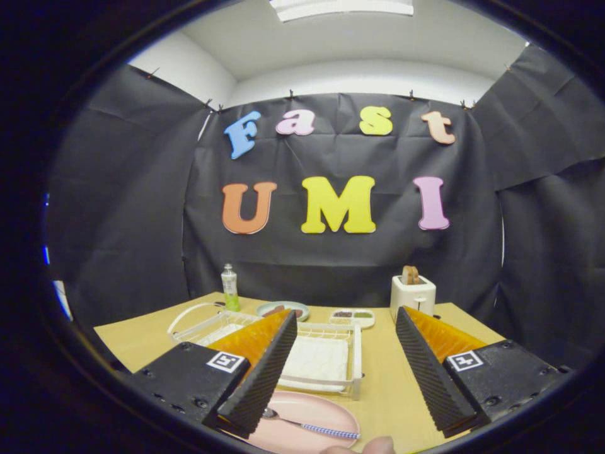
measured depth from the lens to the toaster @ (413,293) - 20 in.
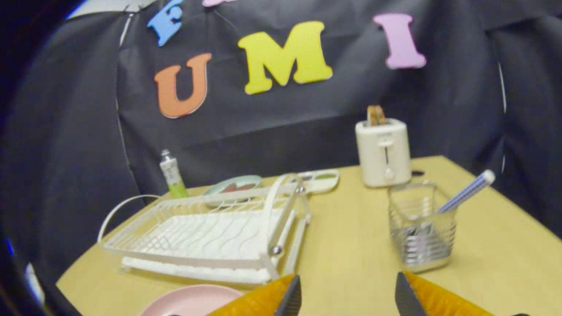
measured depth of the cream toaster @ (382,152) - 20 in.
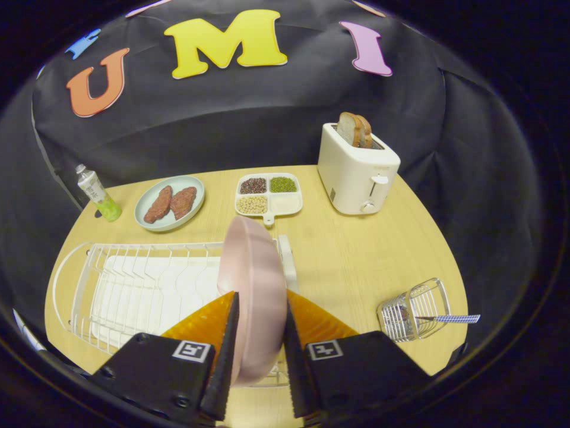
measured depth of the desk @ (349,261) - 13 in.
